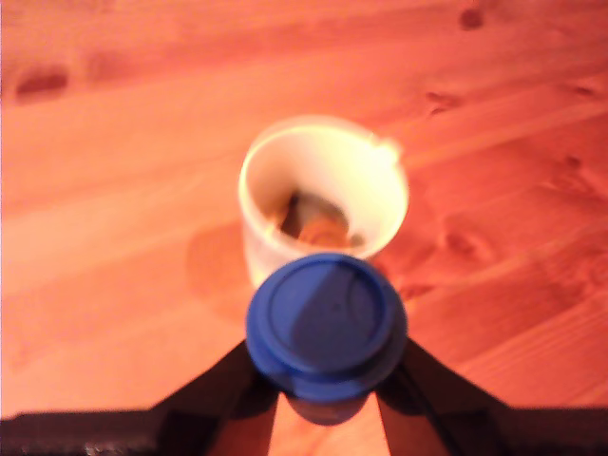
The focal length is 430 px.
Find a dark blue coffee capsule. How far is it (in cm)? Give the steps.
Position in the image: (325, 321)
Opposite edges: (271, 274), (380, 383)
Span in the image = √((380 - 271)² + (383 - 274)²) = 154 px
Real span ≈ 3.4 cm
Depth = focal length · real span / span in the image = 430 · 3.4 / 154 = 9.5 cm
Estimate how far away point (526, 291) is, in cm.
29.5
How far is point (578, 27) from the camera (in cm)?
48.4
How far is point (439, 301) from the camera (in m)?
0.280
